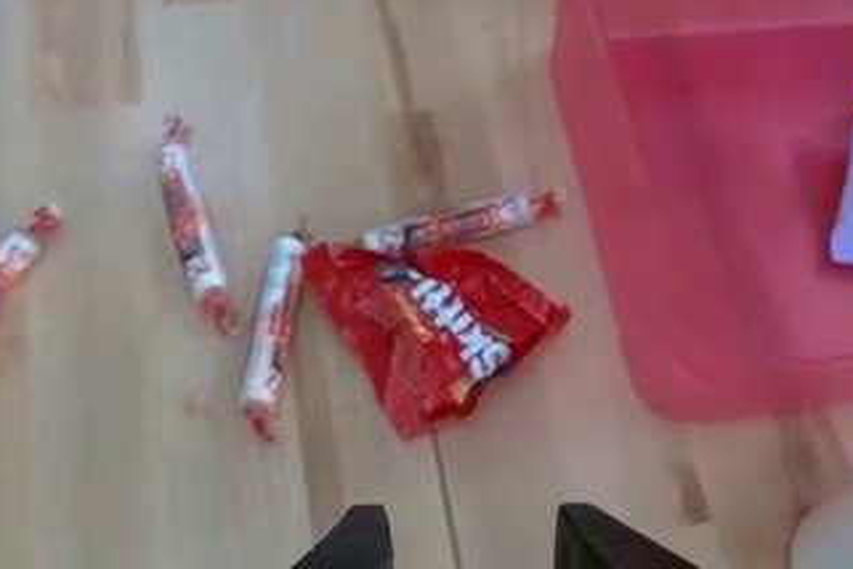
1. From the point of view of a person staring straight into this camera, is the pink basket seen at (726, 25) toward their right or left?
left
2. If the pink basket seen at (726, 25) were pushed to the left in the image, would it end up nearer the photo's centre?
yes
